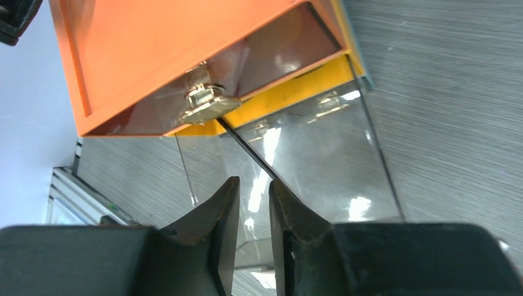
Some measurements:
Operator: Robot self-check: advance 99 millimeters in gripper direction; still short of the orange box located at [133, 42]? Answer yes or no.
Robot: no
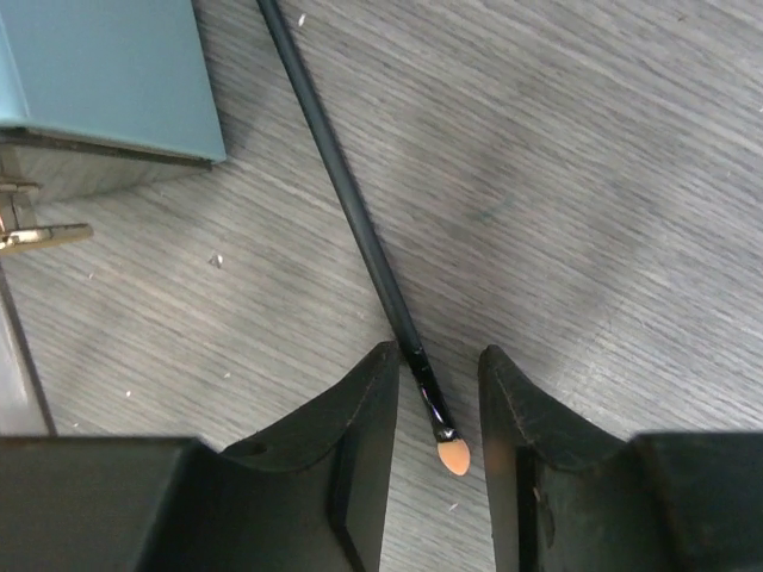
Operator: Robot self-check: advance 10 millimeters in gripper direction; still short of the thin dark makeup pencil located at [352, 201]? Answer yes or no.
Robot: yes
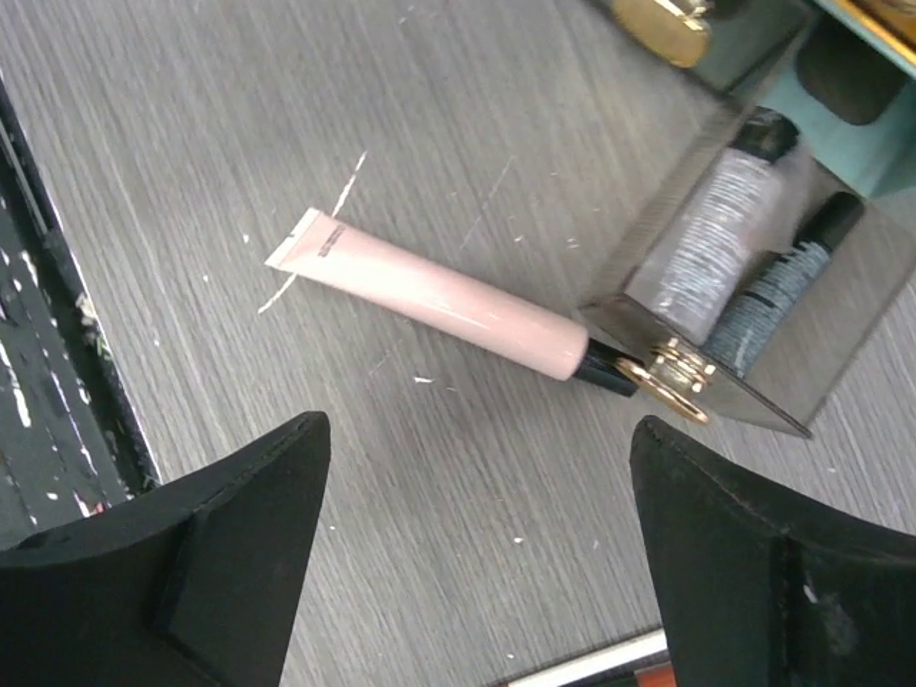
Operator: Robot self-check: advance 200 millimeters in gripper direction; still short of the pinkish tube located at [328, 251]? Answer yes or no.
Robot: no
